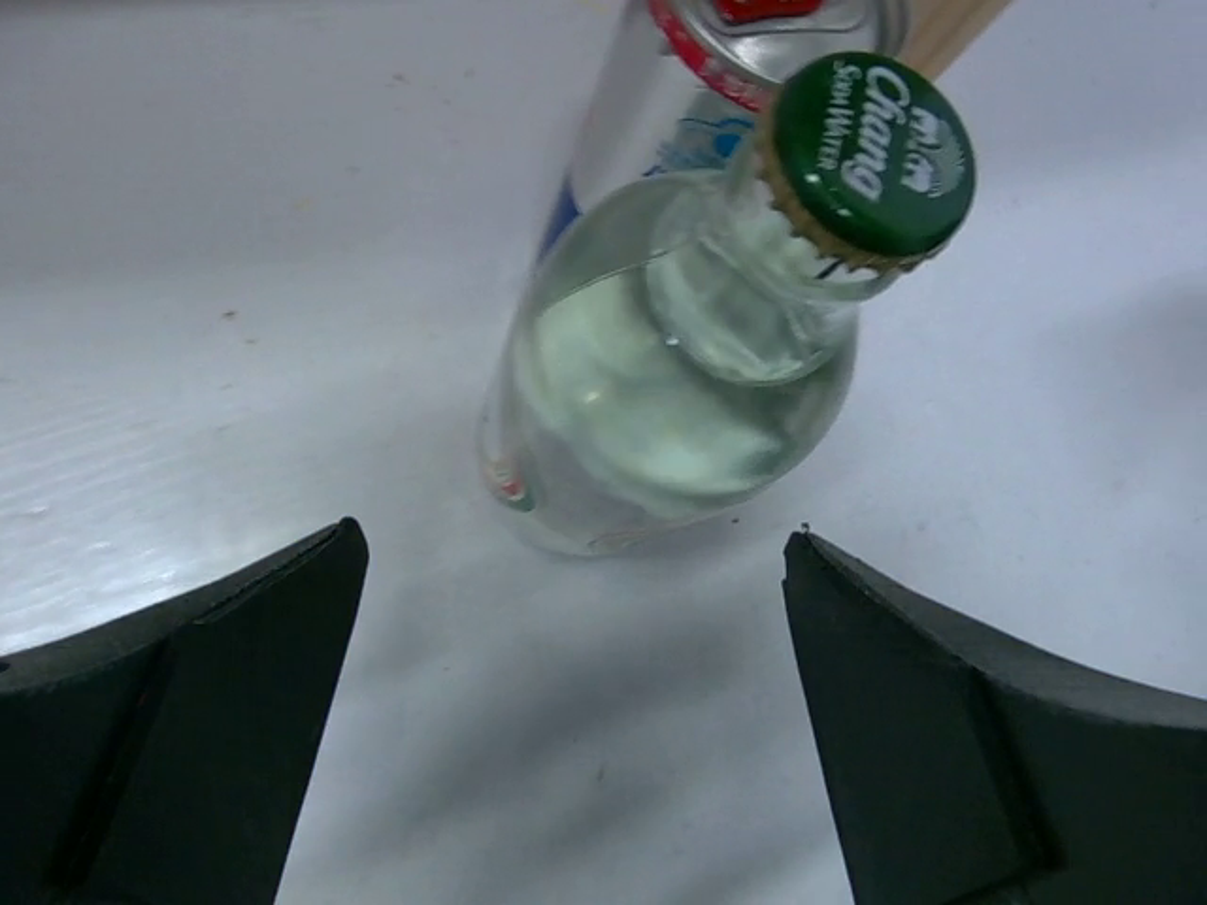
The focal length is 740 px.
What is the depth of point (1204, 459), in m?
0.319
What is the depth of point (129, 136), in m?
0.227
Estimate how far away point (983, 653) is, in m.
0.085
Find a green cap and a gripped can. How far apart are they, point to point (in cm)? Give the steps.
Green cap: at (870, 164), depth ≈ 8.2 cm
Gripped can: at (693, 66), depth ≈ 13.2 cm
Difference in the image plane ≈ 4.0 cm
Depth difference = 13.2 − 8.2 = 5.0 cm
Total distance = √(difference in the image plane² + depth difference²) = √(4.0² + 5.0²) = 6.4 cm
